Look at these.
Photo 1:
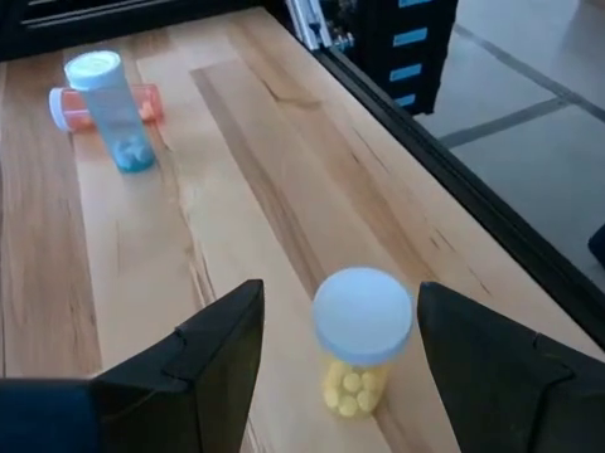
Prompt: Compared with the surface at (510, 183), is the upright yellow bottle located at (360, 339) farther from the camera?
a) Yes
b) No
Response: b

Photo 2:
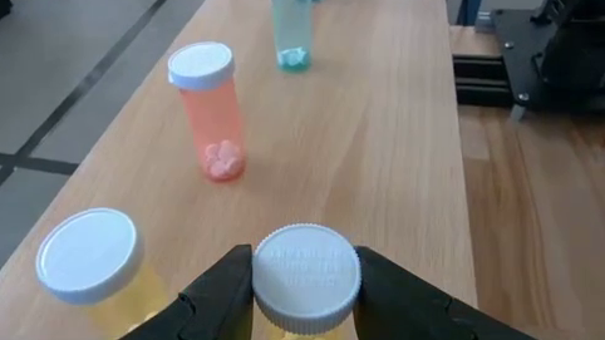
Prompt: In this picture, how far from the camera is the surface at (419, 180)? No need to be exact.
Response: 0.2 m

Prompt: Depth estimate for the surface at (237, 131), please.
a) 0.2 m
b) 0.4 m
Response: a

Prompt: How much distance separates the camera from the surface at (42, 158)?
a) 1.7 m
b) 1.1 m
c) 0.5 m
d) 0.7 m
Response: a

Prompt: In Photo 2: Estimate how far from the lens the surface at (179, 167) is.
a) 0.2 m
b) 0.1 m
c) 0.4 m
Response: a

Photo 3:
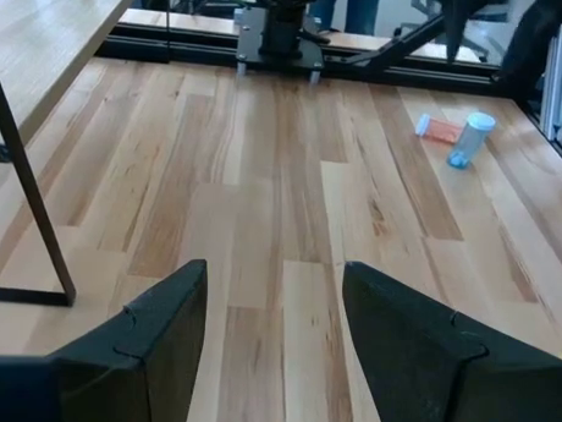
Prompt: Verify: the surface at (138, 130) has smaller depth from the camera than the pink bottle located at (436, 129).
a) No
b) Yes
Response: b

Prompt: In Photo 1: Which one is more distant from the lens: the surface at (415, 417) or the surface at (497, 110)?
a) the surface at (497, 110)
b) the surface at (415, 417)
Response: a

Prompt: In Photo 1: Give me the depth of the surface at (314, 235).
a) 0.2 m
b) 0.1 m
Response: a

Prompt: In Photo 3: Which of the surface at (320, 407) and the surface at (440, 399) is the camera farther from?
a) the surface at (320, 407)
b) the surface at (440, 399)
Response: a

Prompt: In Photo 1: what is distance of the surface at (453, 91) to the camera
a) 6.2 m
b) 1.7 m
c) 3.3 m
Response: b

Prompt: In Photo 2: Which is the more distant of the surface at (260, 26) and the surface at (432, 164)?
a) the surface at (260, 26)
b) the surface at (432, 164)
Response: a

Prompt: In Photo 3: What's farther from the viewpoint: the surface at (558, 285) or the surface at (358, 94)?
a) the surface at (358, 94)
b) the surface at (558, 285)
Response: a

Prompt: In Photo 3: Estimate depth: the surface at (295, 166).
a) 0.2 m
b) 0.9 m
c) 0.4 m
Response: c

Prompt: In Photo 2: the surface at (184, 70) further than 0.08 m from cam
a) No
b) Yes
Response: b

